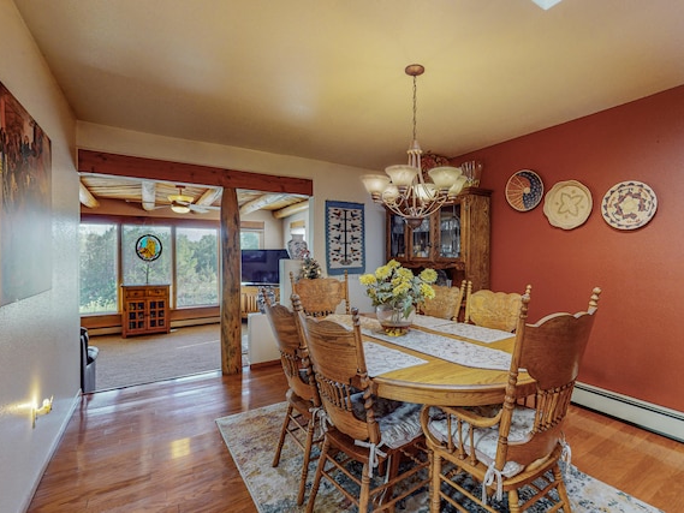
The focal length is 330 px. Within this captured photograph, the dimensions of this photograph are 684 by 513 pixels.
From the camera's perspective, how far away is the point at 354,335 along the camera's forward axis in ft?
4.48

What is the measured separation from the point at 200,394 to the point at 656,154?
4391 millimetres

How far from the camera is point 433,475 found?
4.94 feet

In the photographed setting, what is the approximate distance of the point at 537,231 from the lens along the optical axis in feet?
10.7

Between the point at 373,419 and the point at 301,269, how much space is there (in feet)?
8.87

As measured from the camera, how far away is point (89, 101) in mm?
2756

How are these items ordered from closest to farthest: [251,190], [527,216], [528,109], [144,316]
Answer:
1. [528,109]
2. [527,216]
3. [251,190]
4. [144,316]

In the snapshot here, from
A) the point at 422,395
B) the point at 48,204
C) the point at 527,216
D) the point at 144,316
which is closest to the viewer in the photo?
the point at 422,395

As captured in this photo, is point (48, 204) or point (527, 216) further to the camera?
point (527, 216)

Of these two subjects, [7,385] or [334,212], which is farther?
[334,212]

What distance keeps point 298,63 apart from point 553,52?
61.7 inches

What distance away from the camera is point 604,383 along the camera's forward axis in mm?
2724

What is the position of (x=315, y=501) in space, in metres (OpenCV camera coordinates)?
(-0.14, 1.32, 1.82)

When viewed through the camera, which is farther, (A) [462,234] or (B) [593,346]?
(A) [462,234]

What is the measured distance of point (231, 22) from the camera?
1801mm

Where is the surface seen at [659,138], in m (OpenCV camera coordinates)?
(2.41, -0.89, 2.43)

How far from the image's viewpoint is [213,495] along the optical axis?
190 cm

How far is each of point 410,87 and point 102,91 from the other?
7.51ft

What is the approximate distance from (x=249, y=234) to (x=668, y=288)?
7.08 metres

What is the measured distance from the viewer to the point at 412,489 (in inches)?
64.0

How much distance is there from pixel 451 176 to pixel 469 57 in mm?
727

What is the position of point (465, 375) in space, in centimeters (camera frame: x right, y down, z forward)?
(56, 54, 148)

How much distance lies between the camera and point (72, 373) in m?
2.98
